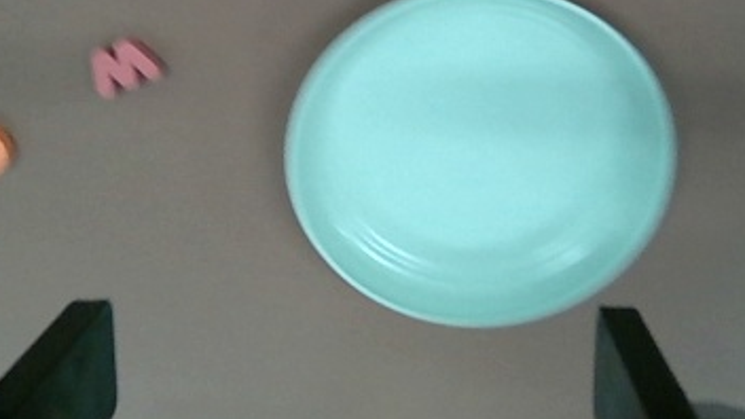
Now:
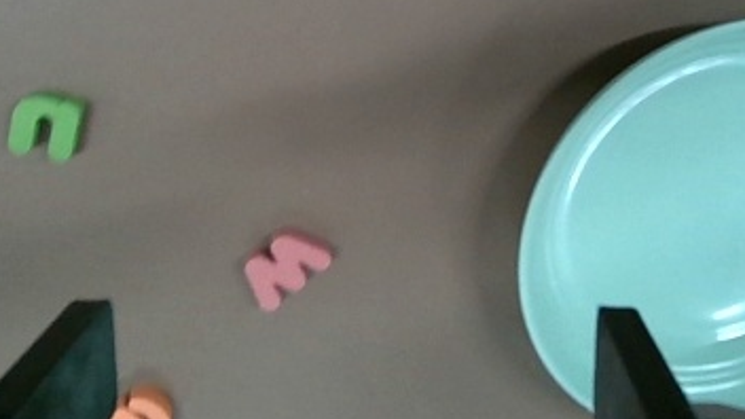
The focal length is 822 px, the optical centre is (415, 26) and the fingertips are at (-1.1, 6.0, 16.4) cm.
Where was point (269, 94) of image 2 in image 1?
out of view
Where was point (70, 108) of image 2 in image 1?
out of view
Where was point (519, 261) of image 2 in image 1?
[289, 111]
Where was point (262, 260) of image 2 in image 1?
[106, 54]
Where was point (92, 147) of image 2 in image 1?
out of view
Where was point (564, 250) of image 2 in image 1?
[333, 121]
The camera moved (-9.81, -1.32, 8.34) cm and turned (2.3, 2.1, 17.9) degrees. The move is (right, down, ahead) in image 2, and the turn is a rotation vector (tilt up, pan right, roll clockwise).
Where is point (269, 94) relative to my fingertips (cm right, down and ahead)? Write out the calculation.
In image 1: out of view, so can't triangulate
Estimated depth ≈ 32.1 cm
Right of the camera = (x − centre x) × depth ÷ focal length = (269 − 415) × 32.1 ÷ 822 = -5.7 cm
Down from the camera = (y − centre y) × depth ÷ focal length = (94 − 26) × 32.1 ÷ 822 = 2.7 cm
Offset = (right, down, depth) − fingertips = (-5.7, 2.7, 32.1) − (-1.1, 6.0, 16.4) = (-4.6, -3.3, 15.7) cm
If I closed now, would that point be between the fingertips? no
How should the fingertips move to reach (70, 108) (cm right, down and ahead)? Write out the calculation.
In image 1: out of view, so can't triangulate
Estimated depth ≈ 30.4 cm
Right of the camera = (x − centre x) × depth ÷ focal length = (70 − 415) × 30.4 ÷ 822 = -12.8 cm
Down from the camera = (y − centre y) × depth ÷ focal length = (108 − 26) × 30.4 ÷ 822 = 3.0 cm
Offset = (right, down, depth) − fingertips = (-12.8, 3.0, 30.4) − (-1.1, 6.0, 16.4) = (-11.7, -3.0, 14.0) cm
If I closed now, would that point be between the fingertips? no
